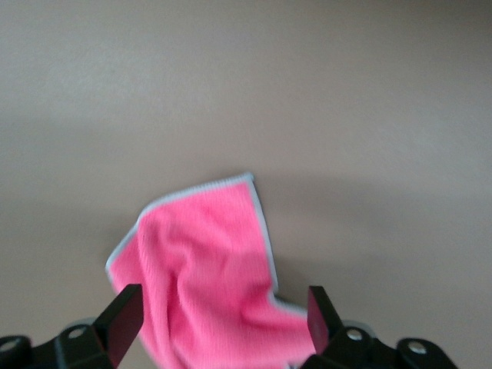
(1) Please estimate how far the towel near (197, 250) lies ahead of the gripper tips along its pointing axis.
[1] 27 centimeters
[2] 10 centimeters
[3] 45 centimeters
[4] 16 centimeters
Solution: 2
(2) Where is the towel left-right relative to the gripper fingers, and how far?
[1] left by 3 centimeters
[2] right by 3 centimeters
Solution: 1
